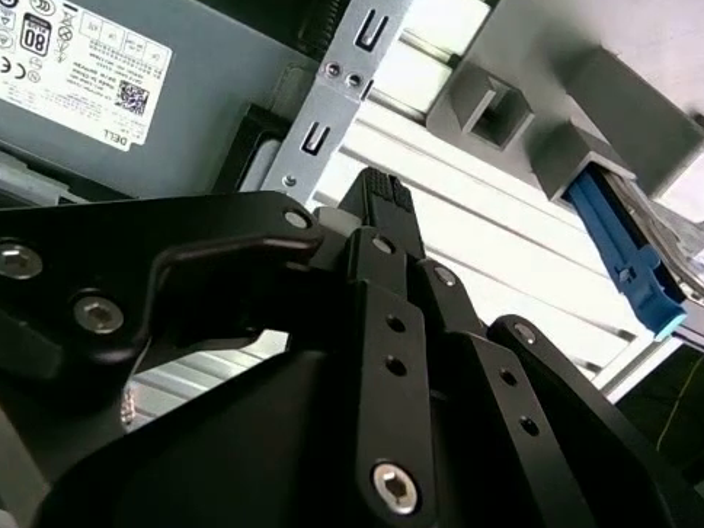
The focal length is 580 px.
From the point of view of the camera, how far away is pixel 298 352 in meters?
0.09

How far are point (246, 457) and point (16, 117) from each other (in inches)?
7.14

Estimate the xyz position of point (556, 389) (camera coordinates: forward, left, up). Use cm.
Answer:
(11.0, -3.9, -2.4)

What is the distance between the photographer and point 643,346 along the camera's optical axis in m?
0.46

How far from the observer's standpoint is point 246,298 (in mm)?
108

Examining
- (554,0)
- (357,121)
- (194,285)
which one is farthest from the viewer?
(357,121)

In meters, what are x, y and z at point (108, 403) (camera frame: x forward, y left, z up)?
(0.074, 0.031, -0.018)

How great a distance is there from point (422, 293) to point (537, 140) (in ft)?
0.89

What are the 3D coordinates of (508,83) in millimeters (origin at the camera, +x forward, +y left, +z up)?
(337, -92, 106)

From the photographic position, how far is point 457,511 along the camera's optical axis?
0.08 meters

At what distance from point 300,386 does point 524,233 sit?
1.150ft

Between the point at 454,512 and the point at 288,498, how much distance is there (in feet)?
0.07

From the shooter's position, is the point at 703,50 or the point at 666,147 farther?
the point at 703,50

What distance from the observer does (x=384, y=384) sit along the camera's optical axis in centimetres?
8.0

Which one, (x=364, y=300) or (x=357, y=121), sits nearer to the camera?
(x=364, y=300)

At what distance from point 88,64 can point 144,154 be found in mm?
35

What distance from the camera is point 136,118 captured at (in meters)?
0.20

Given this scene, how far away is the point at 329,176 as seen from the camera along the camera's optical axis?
1.263 ft

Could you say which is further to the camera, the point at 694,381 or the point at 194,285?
the point at 694,381

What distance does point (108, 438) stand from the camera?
0.231ft

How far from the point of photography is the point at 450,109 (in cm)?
35.3

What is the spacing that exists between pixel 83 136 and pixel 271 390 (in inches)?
6.27

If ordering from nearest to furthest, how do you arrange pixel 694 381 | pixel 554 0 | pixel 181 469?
pixel 181 469
pixel 554 0
pixel 694 381
